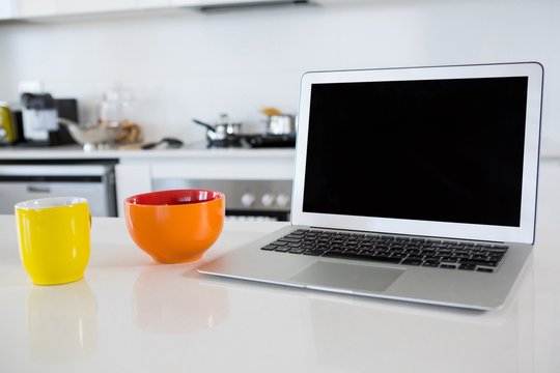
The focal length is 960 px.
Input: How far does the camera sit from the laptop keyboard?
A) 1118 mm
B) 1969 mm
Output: A)
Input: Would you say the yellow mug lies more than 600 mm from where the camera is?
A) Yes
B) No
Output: A)
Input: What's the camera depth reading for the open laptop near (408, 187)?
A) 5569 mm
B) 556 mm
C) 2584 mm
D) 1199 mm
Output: D)
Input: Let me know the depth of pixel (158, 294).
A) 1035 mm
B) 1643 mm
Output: A)
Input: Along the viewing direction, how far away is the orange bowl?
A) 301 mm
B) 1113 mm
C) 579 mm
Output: B)
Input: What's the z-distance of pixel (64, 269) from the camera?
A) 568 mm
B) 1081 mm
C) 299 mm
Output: B)
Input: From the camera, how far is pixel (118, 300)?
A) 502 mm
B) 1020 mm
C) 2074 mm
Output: B)
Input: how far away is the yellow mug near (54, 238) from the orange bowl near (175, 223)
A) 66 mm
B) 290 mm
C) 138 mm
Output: C)
